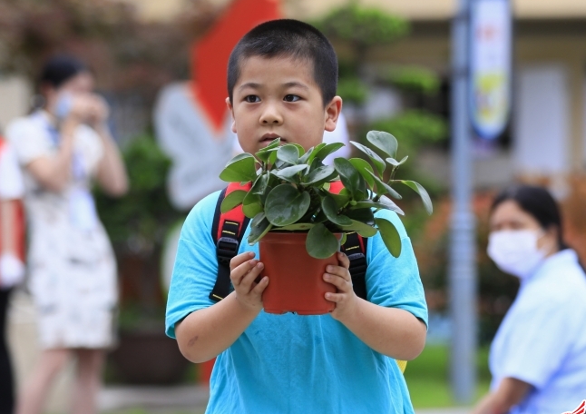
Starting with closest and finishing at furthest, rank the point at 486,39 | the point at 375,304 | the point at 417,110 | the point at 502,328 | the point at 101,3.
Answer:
the point at 375,304, the point at 502,328, the point at 486,39, the point at 101,3, the point at 417,110

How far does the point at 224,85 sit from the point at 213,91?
21cm

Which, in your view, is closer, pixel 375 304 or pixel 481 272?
pixel 375 304

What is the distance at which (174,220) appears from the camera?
21595 mm

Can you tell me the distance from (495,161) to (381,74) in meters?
14.3

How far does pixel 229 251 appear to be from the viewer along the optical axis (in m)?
5.39

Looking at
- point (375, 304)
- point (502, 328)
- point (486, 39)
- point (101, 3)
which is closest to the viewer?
point (375, 304)

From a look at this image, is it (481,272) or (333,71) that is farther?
(481,272)

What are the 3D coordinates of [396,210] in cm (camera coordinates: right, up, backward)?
(20, -1, -505)

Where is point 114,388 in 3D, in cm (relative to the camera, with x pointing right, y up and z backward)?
(-139, -141, -2024)

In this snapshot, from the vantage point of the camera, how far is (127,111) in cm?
2586

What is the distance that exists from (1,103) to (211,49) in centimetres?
1077

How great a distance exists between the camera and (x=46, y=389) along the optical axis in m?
12.5

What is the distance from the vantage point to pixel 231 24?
15363 mm

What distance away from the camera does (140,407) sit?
61.0 feet

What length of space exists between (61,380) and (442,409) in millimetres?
2610

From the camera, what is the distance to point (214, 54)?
15.9m

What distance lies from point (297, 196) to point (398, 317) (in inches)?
20.5

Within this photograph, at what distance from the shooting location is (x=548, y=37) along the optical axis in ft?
127

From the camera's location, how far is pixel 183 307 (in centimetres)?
545

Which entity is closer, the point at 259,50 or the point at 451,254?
the point at 259,50

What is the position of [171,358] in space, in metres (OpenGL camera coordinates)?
(-0.92, -1.15, -19.76)

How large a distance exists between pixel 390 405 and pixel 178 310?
508 mm
